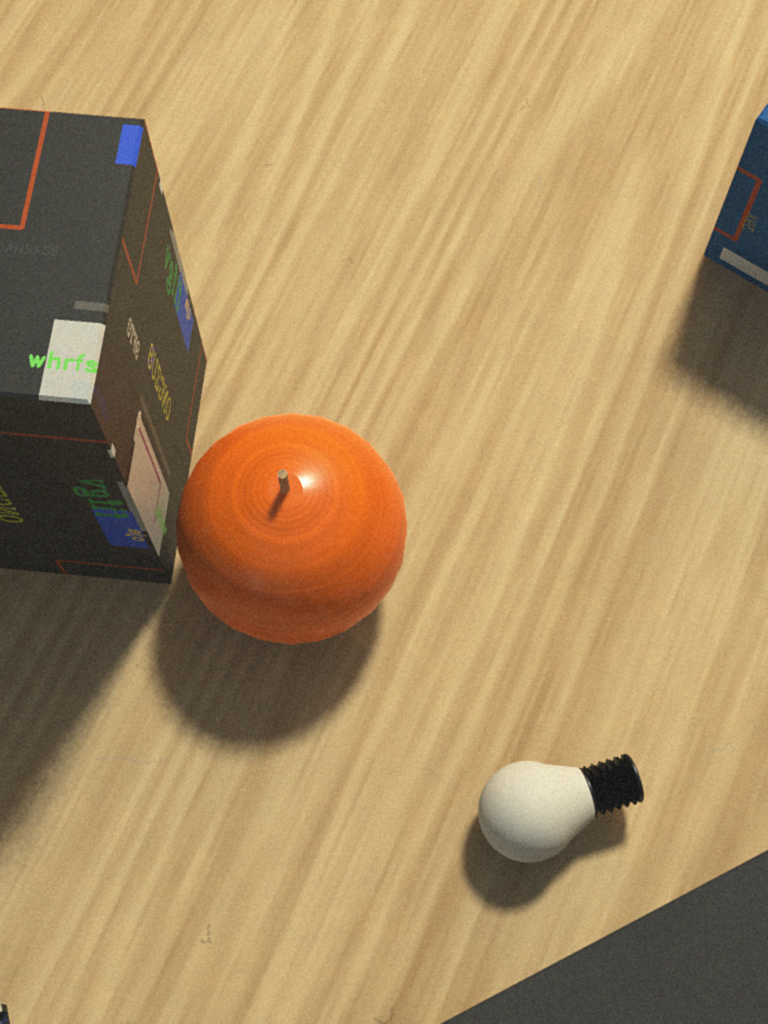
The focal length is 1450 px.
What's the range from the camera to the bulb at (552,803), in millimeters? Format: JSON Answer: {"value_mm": 371}
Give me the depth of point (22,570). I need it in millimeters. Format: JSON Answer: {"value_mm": 421}
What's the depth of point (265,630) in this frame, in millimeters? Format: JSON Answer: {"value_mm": 379}
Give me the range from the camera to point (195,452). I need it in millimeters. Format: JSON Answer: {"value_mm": 434}
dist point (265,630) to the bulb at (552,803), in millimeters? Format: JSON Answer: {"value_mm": 87}
